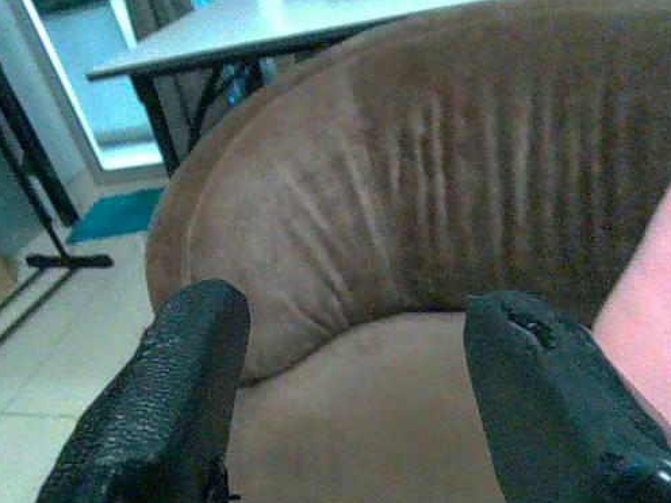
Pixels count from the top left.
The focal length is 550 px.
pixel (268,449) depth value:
59.4 cm
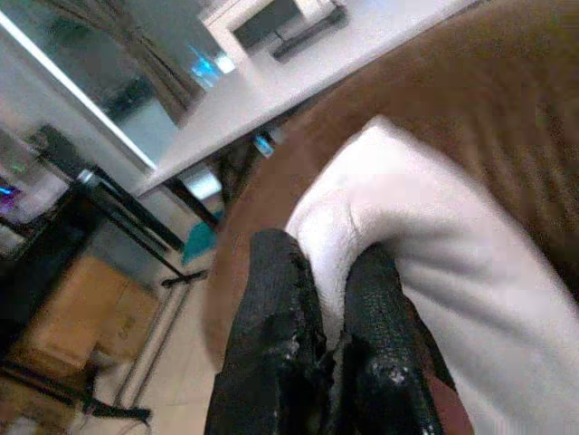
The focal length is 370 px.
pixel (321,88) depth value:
61.7 cm
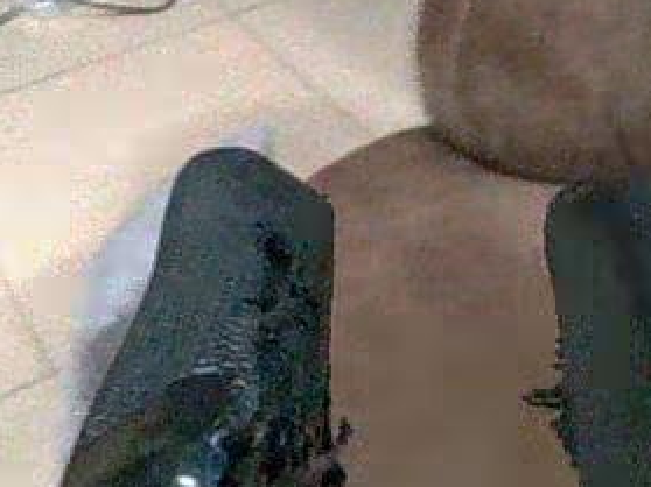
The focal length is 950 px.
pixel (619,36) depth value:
70.3 cm
